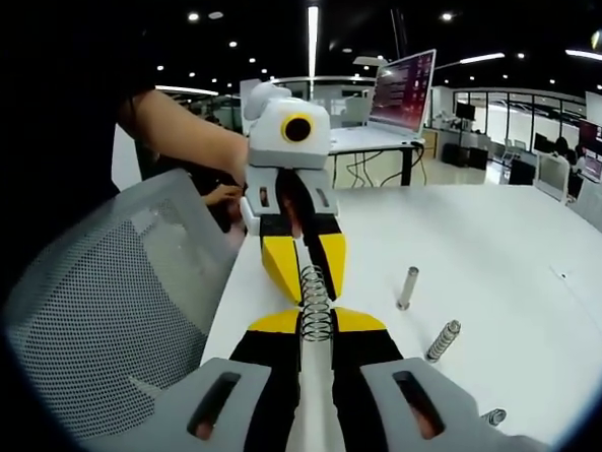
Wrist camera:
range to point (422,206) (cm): 46.6
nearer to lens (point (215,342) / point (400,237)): point (215,342)
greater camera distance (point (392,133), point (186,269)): point (392,133)
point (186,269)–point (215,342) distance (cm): 10.2
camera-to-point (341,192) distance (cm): 58.5
